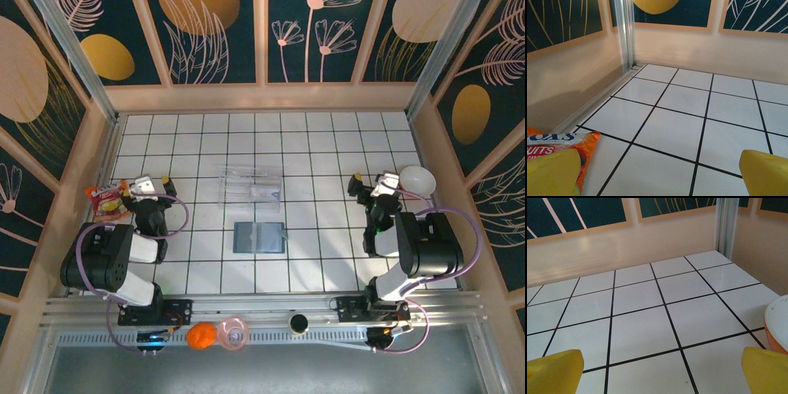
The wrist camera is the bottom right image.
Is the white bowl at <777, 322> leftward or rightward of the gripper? right
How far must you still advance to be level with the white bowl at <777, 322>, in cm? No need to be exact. 9
